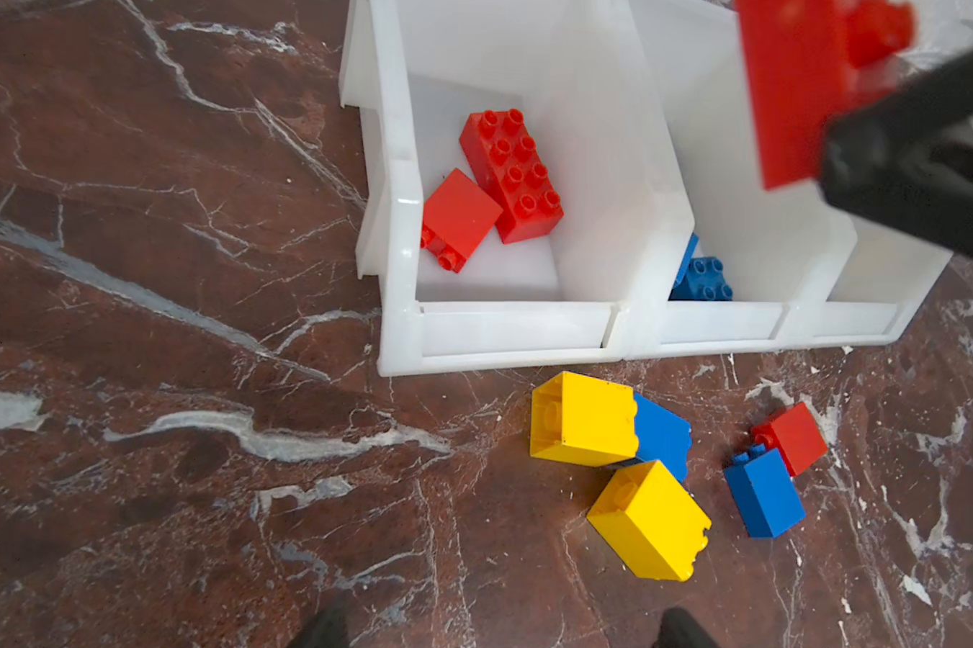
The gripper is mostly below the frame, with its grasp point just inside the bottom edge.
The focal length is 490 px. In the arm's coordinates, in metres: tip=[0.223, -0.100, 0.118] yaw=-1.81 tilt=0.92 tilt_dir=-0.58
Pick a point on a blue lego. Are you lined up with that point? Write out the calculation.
Blue lego: pixel (703, 285)
Spot straight below the gripper: (379, 604)
Gap right in the image ≈ 0.173 m
Gap up in the image ≈ 0.159 m
Image right, in the arm's axes = (cos(yaw), sin(yaw)) = (cos(-1.81), sin(-1.81)) = (-0.237, -0.972)
Image up, in the arm's axes = (-sin(yaw), cos(yaw)) = (0.972, -0.237)
Move = gap right × image right + gap up × image up = 0.173 × (-0.237, -0.972) + 0.159 × (0.972, -0.237) = (0.114, -0.206) m
Goal = tip + move = (0.223, -0.100) + (0.114, -0.206) = (0.337, -0.306) m
Length of the move = √(0.114² + (-0.206)²) = 0.235 m
Lined up (within 0.02 m)? 0.235 ≥ 0.02, so no
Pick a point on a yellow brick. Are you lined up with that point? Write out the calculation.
Yellow brick: pixel (645, 516)
Spot straight below the gripper: (379, 604)
Gap right in the image ≈ 0.108 m
Gap up in the image ≈ 0.031 m
Image right, in the arm's axes = (cos(yaw), sin(yaw)) = (cos(-1.81), sin(-1.81)) = (-0.237, -0.972)
Image up, in the arm's axes = (-sin(yaw), cos(yaw)) = (0.972, -0.237)
Move = gap right × image right + gap up × image up = 0.108 × (-0.237, -0.972) + 0.031 × (0.972, -0.237) = (0.005, -0.112) m
Goal = tip + move = (0.223, -0.100) + (0.005, -0.112) = (0.228, -0.212) m
Length of the move = √(0.005² + (-0.112)²) = 0.112 m
Lined up (within 0.02 m)? 0.112 ≥ 0.02, so no
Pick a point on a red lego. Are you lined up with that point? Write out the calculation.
Red lego: pixel (497, 144)
Spot straight below the gripper: (379, 604)
Gap right in the image ≈ 0.036 m
Gap up in the image ≈ 0.202 m
Image right, in the arm's axes = (cos(yaw), sin(yaw)) = (cos(-1.81), sin(-1.81)) = (-0.237, -0.972)
Image up, in the arm's axes = (-sin(yaw), cos(yaw)) = (0.972, -0.237)
Move = gap right × image right + gap up × image up = 0.036 × (-0.237, -0.972) + 0.202 × (0.972, -0.237) = (0.188, -0.083) m
Goal = tip + move = (0.223, -0.100) + (0.188, -0.083) = (0.411, -0.183) m
Length of the move = √(0.188² + (-0.083)²) = 0.206 m
Lined up (within 0.02 m)? 0.206 ≥ 0.02, so no
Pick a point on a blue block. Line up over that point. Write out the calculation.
Blue block: pixel (760, 483)
Spot straight below the gripper: (379, 604)
Gap right in the image ≈ 0.201 m
Gap up in the image ≈ 0.052 m
Image right, in the arm's axes = (cos(yaw), sin(yaw)) = (cos(-1.81), sin(-1.81)) = (-0.237, -0.972)
Image up, in the arm's axes = (-sin(yaw), cos(yaw)) = (0.972, -0.237)
Move = gap right × image right + gap up × image up = 0.201 × (-0.237, -0.972) + 0.052 × (0.972, -0.237) = (0.003, -0.208) m
Goal = tip + move = (0.223, -0.100) + (0.003, -0.208) = (0.226, -0.308) m
Length of the move = √(0.003² + (-0.208)²) = 0.208 m
Lined up to begin with (within 0.02 m)? 0.208 ≥ 0.02, so no
